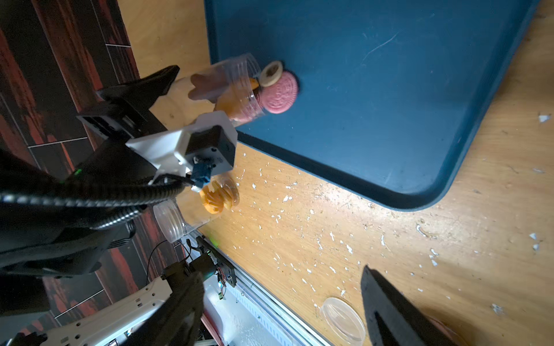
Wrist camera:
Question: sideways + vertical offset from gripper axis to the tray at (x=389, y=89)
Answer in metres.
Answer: Shift 0.086 metres right and 0.073 metres up.

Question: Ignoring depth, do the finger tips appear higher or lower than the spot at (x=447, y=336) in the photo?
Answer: The finger tips are higher in the photo.

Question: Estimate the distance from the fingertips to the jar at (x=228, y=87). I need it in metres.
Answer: Estimated at 0.162 metres.

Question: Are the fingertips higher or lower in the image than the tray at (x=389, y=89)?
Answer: The fingertips are lower in the image.

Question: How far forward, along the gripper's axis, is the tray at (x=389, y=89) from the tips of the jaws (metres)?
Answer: 0.104 metres from the fingertips.

